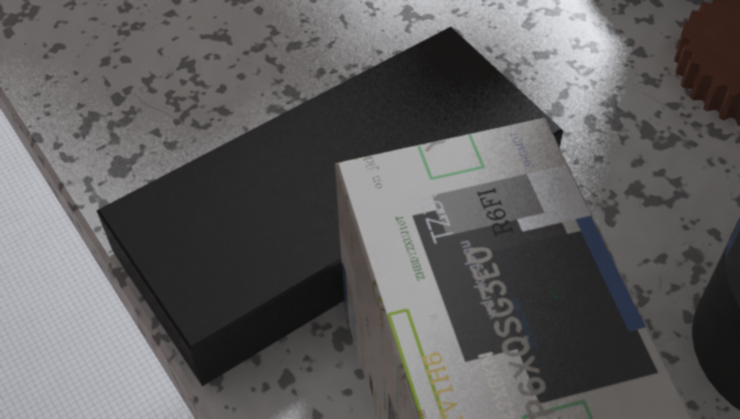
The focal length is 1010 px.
The point at (720, 305) and the box at (273, 201) sit about 14.0 cm from each other.
Between the box at (273, 201) and the point at (546, 281), the one that lies farther from the camera is the box at (273, 201).
The point at (481, 171) lies at roughly 26.3 cm from the camera.
Between the point at (546, 281) and the point at (599, 64), the distance is 17.2 cm.
Of the point at (629, 367) and the point at (266, 236), nearest the camera position is the point at (629, 367).
Comparing the point at (720, 305) with the point at (599, 64), the nearer to the camera is the point at (720, 305).
The point at (266, 236) and the point at (69, 214) sit about 10.0 cm from each other.
From where the picture was taken, the point at (69, 214) is about 37.6 cm away.
